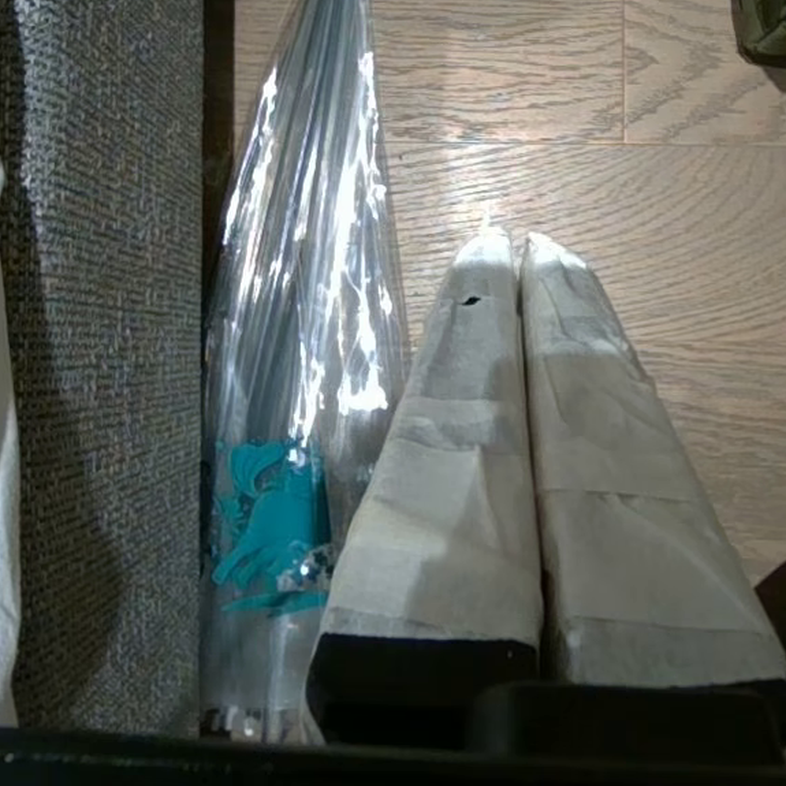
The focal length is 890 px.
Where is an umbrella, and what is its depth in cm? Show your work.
Location: (304, 326)
Edges: (217, 269), (398, 272)
Size in the image = sqrt((398 - 217)^2 + (272 - 269)^2) = 181 px
Real size ≈ 11.3 cm
Depth = focal length * real size / size in the image = 890 * 11.3 / 181 = 55.6 cm
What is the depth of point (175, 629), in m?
0.424
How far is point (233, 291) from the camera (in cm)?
53.8
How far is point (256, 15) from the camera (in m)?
0.603
